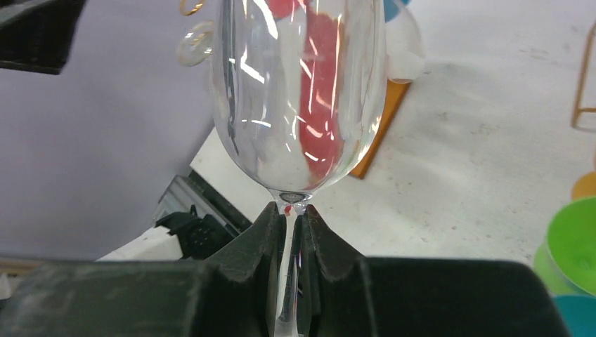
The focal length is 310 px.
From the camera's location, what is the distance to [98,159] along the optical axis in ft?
2.21

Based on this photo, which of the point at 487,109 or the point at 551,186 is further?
the point at 487,109

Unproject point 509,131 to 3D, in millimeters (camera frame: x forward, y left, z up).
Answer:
(446, -315, 54)

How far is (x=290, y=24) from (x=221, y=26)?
2.7 centimetres

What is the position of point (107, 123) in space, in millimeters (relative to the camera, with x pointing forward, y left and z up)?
(654, 408, 97)

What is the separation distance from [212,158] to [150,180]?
0.561 feet

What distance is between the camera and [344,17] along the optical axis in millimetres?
93

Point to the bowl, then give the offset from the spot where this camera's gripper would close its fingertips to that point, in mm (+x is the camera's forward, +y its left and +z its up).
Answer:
[578, 242], offset (107, -243, -45)

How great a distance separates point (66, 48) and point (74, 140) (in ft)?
1.42

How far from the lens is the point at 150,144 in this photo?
740 mm

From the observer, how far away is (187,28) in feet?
2.25

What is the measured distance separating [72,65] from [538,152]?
79.6cm

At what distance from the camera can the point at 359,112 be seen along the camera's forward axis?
106 millimetres

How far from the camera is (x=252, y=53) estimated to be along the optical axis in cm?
9.6

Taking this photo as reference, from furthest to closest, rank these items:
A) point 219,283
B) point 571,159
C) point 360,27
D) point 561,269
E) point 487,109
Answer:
1. point 487,109
2. point 571,159
3. point 561,269
4. point 360,27
5. point 219,283

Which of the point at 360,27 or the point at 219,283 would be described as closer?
the point at 219,283

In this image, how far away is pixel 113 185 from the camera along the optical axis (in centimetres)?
72.0

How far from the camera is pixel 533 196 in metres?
0.40
